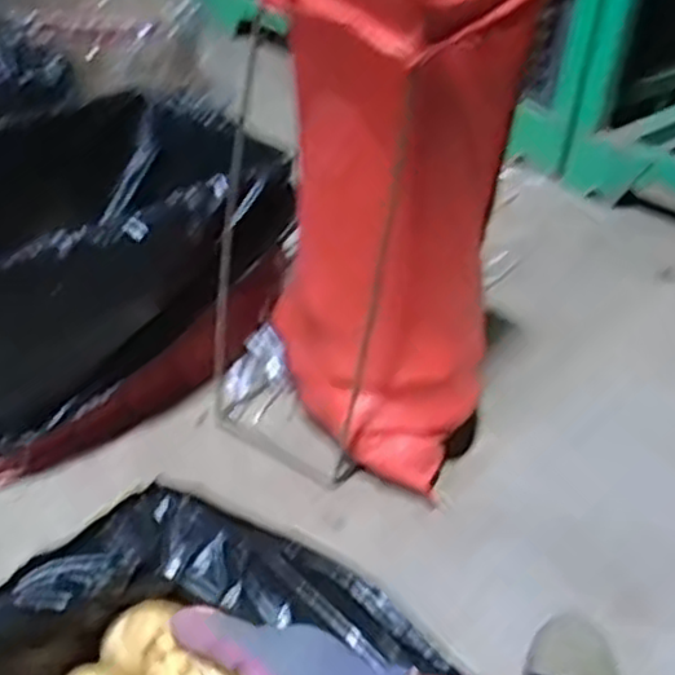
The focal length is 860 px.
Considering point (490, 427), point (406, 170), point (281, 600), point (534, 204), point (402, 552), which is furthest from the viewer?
point (534, 204)

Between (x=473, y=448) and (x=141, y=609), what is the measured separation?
23.01 inches

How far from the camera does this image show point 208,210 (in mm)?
1054

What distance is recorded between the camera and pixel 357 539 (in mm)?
1026

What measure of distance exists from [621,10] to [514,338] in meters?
0.740

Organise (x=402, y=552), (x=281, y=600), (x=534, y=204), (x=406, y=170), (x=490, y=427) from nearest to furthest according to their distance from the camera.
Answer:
(x=281, y=600) < (x=406, y=170) < (x=402, y=552) < (x=490, y=427) < (x=534, y=204)

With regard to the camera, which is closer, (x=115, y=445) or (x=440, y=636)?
(x=440, y=636)

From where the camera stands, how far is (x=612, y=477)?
1.058 m

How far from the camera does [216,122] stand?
4.082ft

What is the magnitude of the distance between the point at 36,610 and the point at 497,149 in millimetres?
720

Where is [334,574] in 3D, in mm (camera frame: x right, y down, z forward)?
(-2, 164, 601)

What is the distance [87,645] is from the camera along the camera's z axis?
61.2cm

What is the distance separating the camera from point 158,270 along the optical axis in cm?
100.2

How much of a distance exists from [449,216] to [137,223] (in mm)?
359

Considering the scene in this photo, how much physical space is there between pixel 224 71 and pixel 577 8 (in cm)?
78.0

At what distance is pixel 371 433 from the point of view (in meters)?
1.054

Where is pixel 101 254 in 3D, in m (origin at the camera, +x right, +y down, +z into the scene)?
(-0.266, -0.094, 0.963)

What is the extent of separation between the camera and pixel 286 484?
1.075 meters

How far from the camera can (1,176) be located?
47.22 inches

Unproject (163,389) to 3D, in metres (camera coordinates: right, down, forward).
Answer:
(-0.235, 0.070, 1.159)

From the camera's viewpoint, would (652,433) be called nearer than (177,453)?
Yes

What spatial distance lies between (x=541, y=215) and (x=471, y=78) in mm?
896

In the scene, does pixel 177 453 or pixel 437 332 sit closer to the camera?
pixel 437 332
